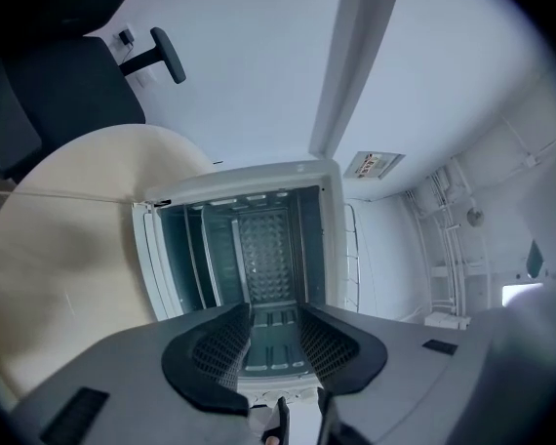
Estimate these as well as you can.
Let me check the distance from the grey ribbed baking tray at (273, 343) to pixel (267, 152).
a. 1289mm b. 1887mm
a
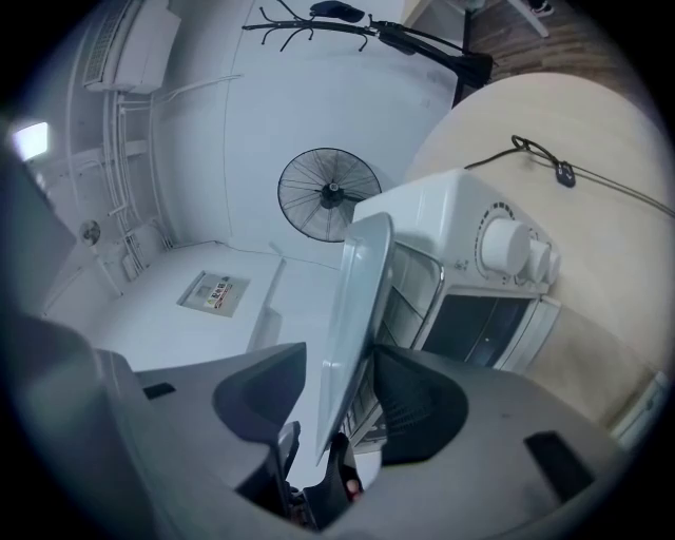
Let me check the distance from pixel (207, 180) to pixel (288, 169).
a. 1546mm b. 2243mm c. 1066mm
c
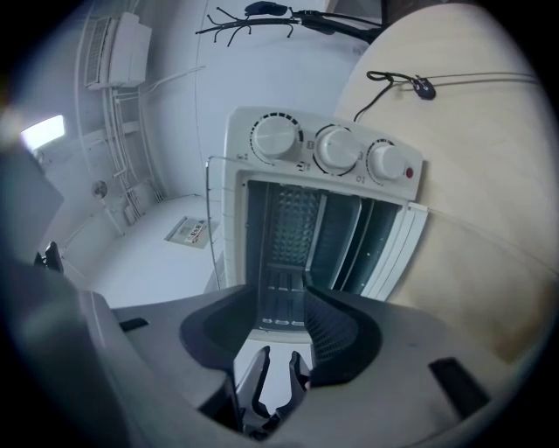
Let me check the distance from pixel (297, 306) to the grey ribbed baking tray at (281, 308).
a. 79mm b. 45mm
b
